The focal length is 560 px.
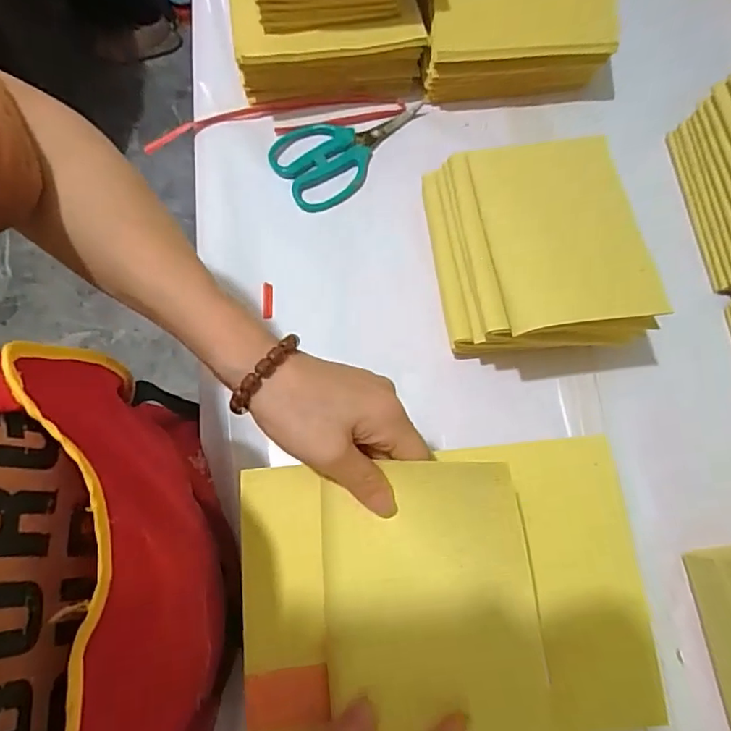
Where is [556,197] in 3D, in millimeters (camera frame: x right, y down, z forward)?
(138, -122, 406)

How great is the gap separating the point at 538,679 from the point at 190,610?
191mm

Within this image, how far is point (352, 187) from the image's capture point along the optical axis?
51.4 centimetres

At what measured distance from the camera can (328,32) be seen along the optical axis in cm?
48.4

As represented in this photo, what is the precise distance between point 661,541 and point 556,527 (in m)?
0.16

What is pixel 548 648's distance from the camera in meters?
0.32

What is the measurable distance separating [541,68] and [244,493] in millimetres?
454

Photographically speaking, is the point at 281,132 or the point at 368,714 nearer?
the point at 368,714

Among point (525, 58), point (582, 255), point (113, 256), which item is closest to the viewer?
point (113, 256)

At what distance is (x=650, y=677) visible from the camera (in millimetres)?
306

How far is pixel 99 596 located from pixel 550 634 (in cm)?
24.7

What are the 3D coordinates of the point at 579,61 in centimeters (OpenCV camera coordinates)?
(19.3, -27.4, 50.8)

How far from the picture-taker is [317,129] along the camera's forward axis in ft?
1.74

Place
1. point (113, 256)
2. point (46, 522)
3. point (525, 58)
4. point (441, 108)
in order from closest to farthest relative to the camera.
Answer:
point (46, 522) < point (113, 256) < point (525, 58) < point (441, 108)

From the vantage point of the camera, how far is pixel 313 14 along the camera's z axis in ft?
1.55

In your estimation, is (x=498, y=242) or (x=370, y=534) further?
(x=498, y=242)

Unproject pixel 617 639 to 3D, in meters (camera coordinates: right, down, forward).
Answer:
(0.140, 0.153, 0.313)

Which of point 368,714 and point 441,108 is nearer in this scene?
point 368,714

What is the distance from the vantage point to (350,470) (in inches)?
11.25

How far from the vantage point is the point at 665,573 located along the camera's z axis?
431mm

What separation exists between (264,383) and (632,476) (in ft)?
1.12

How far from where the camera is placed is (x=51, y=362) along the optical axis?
22.1 cm

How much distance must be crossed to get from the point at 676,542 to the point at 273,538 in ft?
1.05
